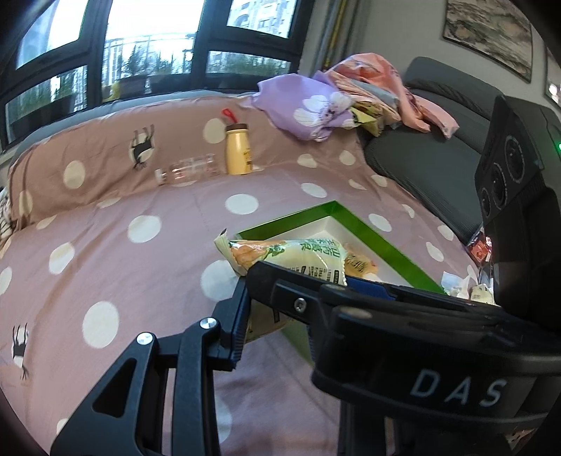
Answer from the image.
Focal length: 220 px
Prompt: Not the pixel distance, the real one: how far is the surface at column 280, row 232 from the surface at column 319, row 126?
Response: approx. 15.3 in

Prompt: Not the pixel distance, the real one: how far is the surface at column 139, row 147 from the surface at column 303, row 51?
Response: approx. 50.3 in

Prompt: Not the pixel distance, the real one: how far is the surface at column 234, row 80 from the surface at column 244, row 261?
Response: approx. 53.1 in

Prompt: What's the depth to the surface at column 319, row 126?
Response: approx. 21.9 in

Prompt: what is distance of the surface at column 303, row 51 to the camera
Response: approx. 41.9 in

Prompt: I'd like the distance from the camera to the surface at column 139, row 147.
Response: approx. 16.4 in

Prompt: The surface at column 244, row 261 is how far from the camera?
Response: approx. 4.7 in

